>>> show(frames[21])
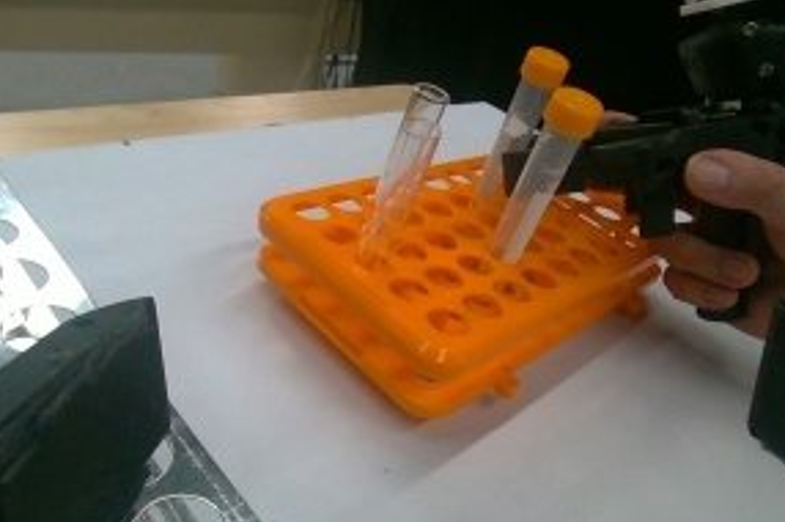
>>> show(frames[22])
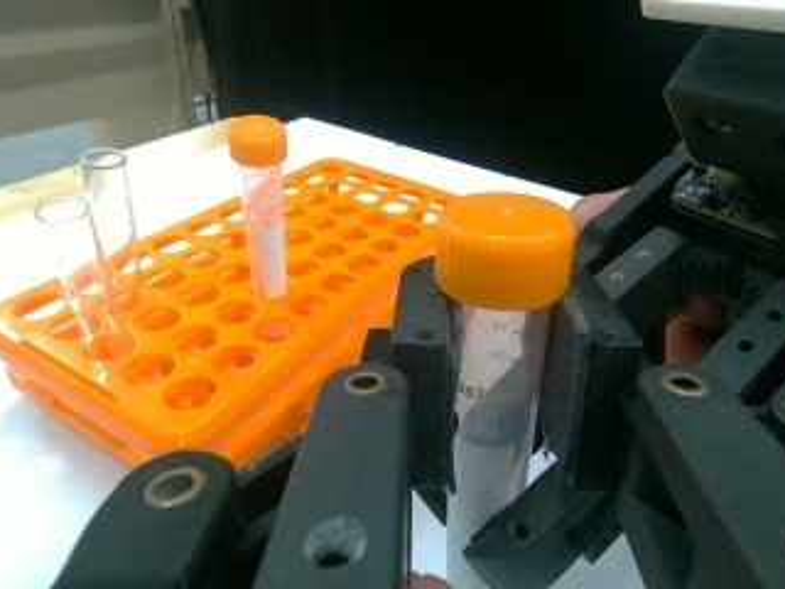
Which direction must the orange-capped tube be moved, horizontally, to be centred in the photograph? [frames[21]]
Left.
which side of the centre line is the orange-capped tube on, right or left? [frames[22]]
Left.
